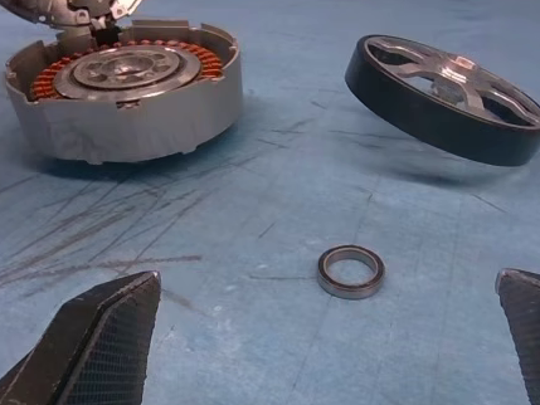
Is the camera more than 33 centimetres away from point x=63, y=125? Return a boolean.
False
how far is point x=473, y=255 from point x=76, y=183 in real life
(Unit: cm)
Approximately 15.1 centimetres
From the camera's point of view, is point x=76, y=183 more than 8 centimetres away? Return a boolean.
True
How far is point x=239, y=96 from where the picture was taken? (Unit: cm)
Approximately 21.7 centimetres
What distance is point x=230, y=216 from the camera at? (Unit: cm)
Approximately 18.0 centimetres
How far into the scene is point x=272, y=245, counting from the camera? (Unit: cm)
Approximately 16.7 centimetres
